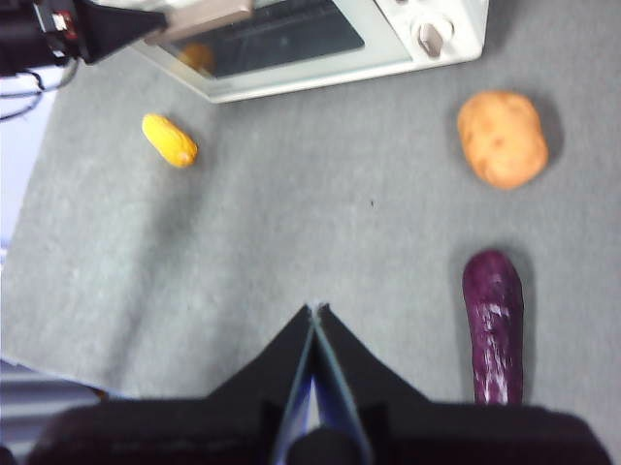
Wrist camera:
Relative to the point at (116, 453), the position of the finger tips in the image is higher.
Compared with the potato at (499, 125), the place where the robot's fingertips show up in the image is lower.
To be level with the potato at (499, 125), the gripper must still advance 0.25m.
